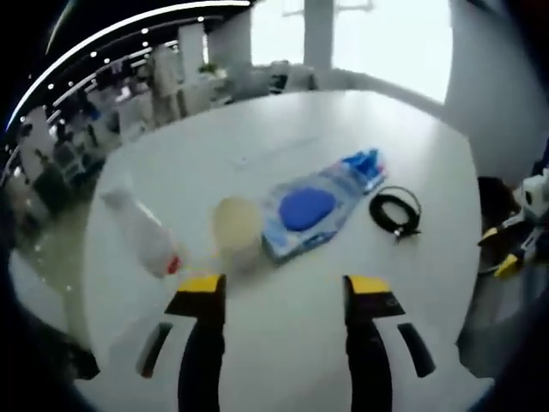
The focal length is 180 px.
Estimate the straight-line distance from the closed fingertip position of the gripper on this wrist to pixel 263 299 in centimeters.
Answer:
10.9

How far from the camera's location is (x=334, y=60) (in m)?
2.021

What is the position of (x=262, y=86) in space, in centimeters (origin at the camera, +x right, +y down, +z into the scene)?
(-24.0, -146.8, 197.2)

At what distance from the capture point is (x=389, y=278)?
0.710 ft

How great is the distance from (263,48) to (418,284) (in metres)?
4.321

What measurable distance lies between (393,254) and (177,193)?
42.8 cm

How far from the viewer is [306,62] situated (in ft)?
7.612

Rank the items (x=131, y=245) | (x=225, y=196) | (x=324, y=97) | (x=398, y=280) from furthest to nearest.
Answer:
(x=324, y=97), (x=225, y=196), (x=398, y=280), (x=131, y=245)

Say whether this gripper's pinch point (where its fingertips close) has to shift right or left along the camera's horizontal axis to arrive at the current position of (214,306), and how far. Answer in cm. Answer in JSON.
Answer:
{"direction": "left", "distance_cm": 3.1}

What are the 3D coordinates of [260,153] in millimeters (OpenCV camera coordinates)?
(-55, -125, 455)

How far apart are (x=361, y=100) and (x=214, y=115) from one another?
971mm

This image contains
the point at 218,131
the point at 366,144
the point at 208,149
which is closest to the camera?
the point at 208,149

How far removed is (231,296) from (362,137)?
0.595 m

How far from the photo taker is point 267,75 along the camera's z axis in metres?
2.069

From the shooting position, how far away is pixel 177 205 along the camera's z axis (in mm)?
318

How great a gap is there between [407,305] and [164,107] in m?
2.719

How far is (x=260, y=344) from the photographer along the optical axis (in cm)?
16.1

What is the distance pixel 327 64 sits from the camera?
2.135 m

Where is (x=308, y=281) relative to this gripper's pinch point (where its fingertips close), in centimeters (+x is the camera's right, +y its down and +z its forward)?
(3.8, 5.4, 9.9)

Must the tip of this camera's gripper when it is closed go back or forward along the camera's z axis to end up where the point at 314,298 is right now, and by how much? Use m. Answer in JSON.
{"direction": "forward", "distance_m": 0.081}

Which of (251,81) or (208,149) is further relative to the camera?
(251,81)

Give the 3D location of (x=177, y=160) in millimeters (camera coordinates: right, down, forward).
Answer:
(-292, -118, 444)

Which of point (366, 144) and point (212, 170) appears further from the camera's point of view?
point (366, 144)

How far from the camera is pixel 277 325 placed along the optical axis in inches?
7.06

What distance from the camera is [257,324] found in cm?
18.0

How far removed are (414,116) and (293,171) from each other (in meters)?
1.262
